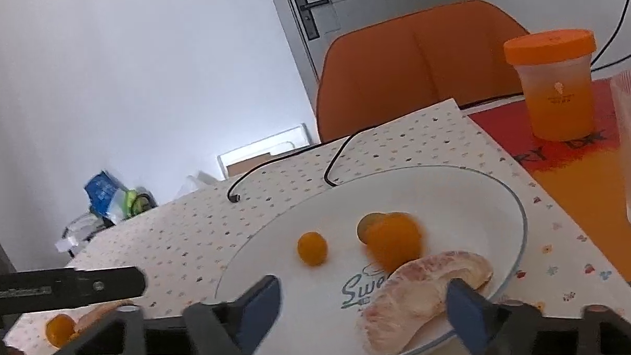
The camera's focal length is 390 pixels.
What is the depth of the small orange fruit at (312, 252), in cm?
29.2
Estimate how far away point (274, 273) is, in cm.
28.3
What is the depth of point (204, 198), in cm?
56.5
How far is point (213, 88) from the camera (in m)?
1.699
